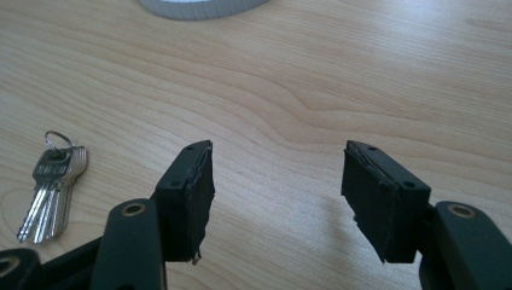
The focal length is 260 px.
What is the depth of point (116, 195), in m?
0.146
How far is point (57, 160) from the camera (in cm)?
14.9
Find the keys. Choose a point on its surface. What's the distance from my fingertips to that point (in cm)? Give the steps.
Where the fingertips would meet: pixel (276, 160), depth ≈ 11.2 cm
Keys: pixel (53, 181), depth ≈ 14.2 cm
Ahead = object depth - fingertip depth = 14.2 - 11.2 = 3.0 cm
Right of the fingertips ≈ -11.9 cm
Down from the fingertips ≈ 1.4 cm
Straight-line distance = √(ahead² + right² + down²) = √(3.0² + (-11.9)² + 1.4²) = 12.4 cm
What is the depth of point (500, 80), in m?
0.150
